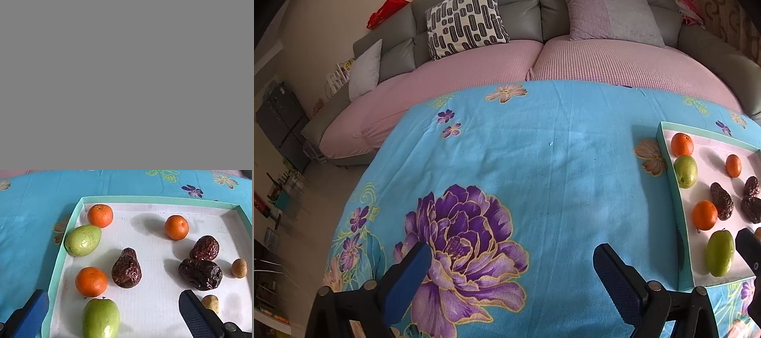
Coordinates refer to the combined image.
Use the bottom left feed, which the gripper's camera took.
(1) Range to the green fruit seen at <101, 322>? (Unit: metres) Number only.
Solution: 0.142
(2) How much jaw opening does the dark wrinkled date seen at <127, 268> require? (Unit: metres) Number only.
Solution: 0.032
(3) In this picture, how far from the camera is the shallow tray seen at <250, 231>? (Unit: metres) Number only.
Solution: 0.215
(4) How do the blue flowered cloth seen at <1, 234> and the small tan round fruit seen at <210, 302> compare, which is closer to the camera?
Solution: small tan round fruit
